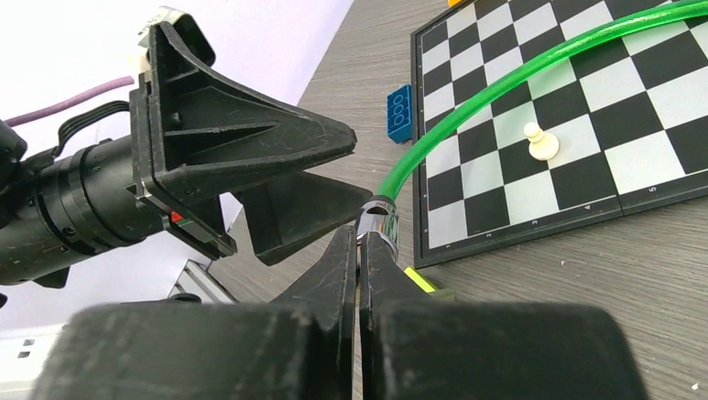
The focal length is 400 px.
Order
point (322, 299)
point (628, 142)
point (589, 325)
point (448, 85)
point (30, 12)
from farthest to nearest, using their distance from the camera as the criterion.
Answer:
point (30, 12) > point (448, 85) > point (628, 142) > point (322, 299) > point (589, 325)

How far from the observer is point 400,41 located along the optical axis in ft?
1.783

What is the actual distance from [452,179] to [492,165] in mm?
38

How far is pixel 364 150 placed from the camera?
49.0cm

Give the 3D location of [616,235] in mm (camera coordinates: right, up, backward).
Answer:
(174, -24, -254)

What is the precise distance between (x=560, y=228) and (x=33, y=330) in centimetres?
44.8

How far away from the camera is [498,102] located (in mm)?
346

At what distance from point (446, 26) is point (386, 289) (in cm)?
43.6

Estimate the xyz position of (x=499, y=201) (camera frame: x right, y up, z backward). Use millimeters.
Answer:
(113, -1, -304)

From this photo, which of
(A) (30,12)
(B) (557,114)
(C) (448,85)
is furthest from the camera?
(A) (30,12)

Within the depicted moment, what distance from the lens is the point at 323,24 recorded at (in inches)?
30.68

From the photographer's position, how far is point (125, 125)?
604 mm

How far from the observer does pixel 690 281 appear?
0.716 ft

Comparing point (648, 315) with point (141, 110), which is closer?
point (141, 110)

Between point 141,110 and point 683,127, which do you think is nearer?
point 141,110

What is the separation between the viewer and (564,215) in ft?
0.866

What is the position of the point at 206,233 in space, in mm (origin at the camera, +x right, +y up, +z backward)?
(-71, -16, -195)

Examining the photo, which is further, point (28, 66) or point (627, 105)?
point (28, 66)

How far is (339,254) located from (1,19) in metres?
0.634

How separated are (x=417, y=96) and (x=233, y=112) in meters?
0.284

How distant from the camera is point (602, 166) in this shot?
26.0 centimetres

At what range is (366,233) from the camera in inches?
5.40

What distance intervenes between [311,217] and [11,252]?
152 millimetres
